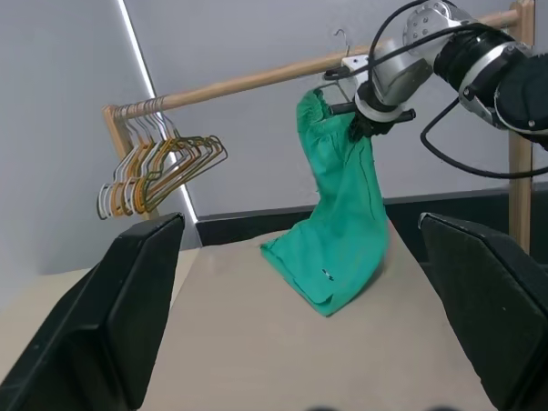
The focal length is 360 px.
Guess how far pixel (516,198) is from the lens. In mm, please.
It's about 630 millimetres away.
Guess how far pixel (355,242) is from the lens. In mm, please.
It's about 574 millimetres away.
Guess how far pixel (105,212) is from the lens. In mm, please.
It's about 654 millimetres away.
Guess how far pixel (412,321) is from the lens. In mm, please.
It's about 416 millimetres away.
